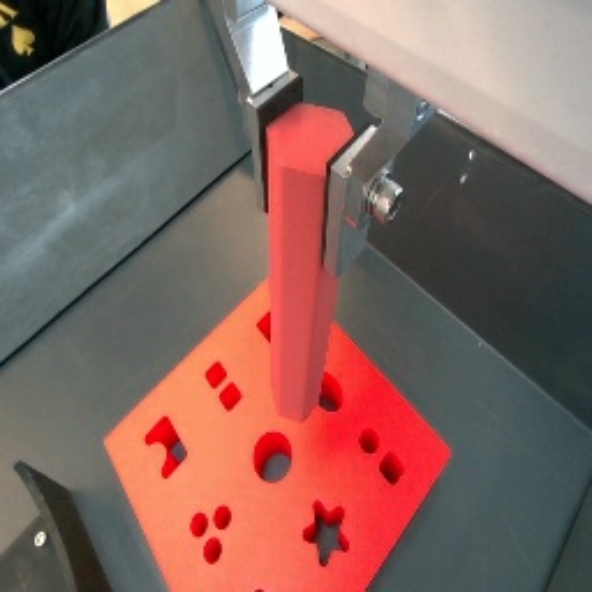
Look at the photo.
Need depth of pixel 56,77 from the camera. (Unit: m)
Roughly 0.474 m.

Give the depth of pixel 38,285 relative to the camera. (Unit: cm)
45.9 cm from the camera.

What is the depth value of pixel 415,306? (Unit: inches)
Roughly 17.3 in.

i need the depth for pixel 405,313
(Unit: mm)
436 mm or so.

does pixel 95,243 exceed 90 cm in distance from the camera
no

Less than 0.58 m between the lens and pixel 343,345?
yes

